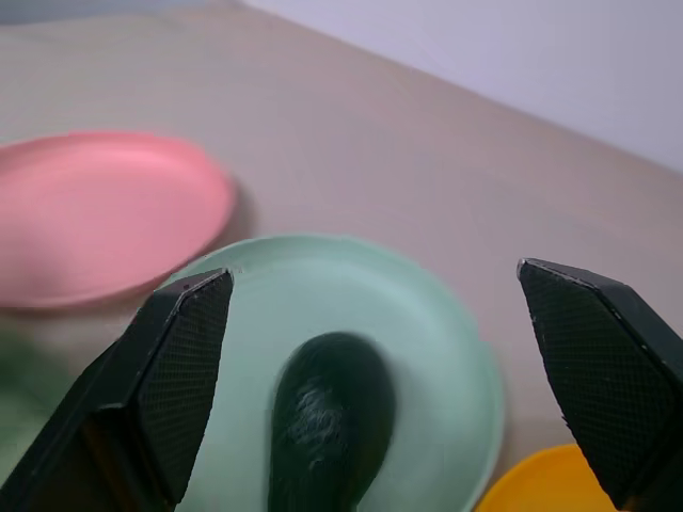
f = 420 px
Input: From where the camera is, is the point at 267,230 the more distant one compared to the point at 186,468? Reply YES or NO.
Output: YES
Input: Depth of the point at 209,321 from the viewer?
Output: The camera is 9cm from the point at 209,321.
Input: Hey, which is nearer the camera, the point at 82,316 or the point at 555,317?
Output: Closer: the point at 555,317
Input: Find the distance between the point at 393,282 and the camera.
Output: The camera is 27cm from the point at 393,282.
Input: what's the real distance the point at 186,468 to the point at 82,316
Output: Roughly 20cm.
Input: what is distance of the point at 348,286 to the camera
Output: The depth is 27cm.
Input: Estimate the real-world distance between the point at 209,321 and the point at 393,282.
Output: Straight line: 20cm.
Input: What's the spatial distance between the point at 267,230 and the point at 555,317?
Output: Best guess: 25cm.
